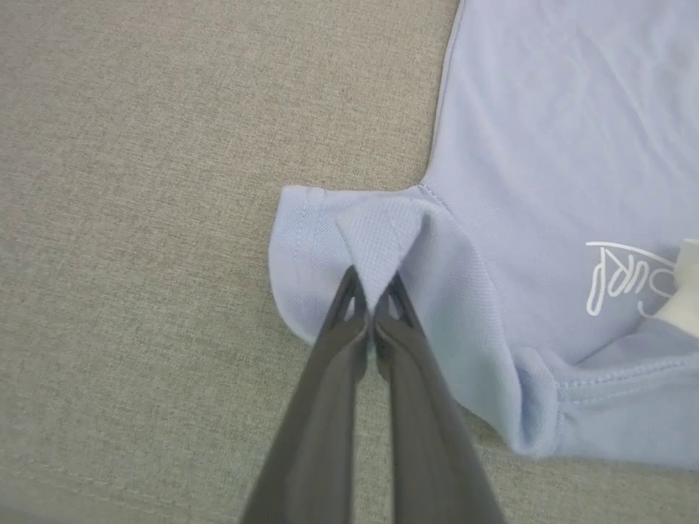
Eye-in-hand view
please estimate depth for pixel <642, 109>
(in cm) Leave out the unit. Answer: 22.2
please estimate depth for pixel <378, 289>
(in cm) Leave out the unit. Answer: 8.8
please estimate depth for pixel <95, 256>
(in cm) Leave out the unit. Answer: 15.4
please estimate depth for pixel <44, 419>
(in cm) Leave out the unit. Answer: 13.6
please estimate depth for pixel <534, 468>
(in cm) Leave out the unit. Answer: 14.7
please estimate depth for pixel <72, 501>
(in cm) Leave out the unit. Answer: 13.1
